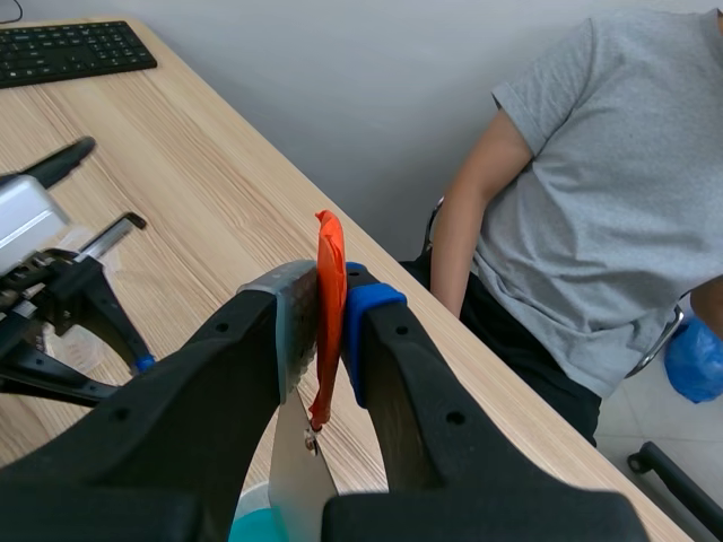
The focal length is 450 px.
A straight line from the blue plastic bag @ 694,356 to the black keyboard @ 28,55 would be 1.960 m long.
